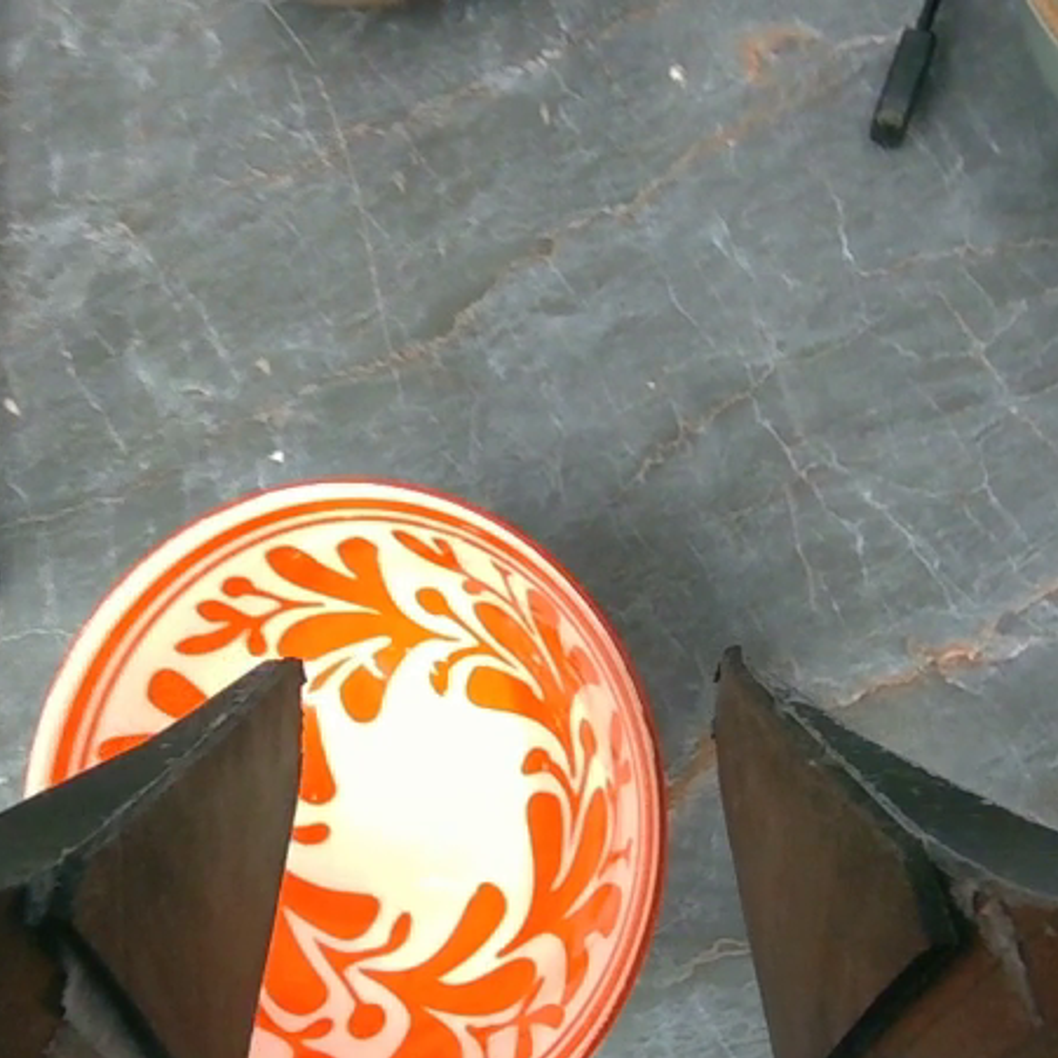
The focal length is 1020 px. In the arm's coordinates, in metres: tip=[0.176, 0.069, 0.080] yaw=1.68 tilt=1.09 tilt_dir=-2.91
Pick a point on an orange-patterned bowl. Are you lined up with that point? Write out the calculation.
Orange-patterned bowl: at (470, 892)
Going straight down, the gripper lands at: (561, 697)
Gap right in the picture ~ -0.021 m
Gap up in the picture ~ -0.038 m
Picture right, in the arm's axes = (cos(yaw), sin(yaw)) = (cos(1.68), sin(1.68)) = (-0.109, 0.994)
Picture up, in the arm's axes = (-sin(yaw), cos(yaw)) = (-0.994, -0.109)
Move = gap right * picture right + gap up * picture up = -0.021 * (-0.109, 0.994) + (-0.038) * (-0.994, -0.109) = (0.040, -0.017) m
New position = tip + move = (0.176, 0.069) + (0.040, -0.017) = (0.216, 0.052) m
Length of the move = sqrt(0.040**2 + (-0.017)**2) = 0.043 m
Lined up (within 0.02 m)? 0.043 >= 0.02, so no
